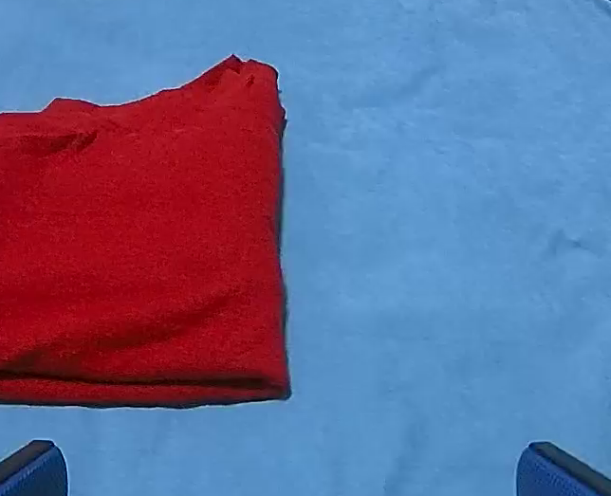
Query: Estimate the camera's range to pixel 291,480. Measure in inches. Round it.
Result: 13 in.
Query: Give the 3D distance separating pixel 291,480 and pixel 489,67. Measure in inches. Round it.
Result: 17 in.
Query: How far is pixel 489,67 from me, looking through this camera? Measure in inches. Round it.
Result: 25 in.
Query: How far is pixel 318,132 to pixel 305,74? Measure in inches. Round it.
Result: 4 in.
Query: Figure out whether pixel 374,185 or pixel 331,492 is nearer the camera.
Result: Pixel 331,492.
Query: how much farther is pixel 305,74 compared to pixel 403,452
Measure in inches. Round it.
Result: 11 in.
